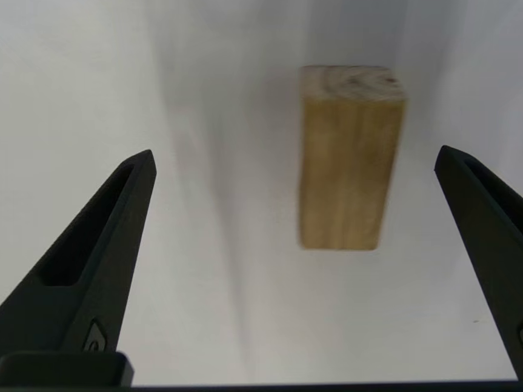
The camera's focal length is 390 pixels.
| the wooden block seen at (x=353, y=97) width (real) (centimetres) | 2.7 |
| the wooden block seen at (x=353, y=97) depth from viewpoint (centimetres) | 10.8 |
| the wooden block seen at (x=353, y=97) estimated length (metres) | 0.063 |
